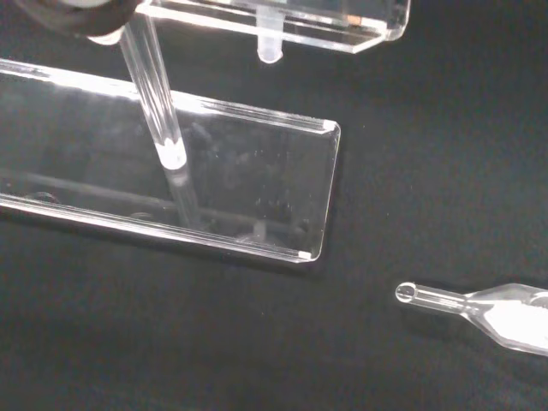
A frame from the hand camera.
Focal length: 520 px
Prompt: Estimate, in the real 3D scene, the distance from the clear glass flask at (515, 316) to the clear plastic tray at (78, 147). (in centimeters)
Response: Around 27.7 centimetres.

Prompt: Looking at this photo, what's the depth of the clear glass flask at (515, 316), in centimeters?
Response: Around 29.6 centimetres.

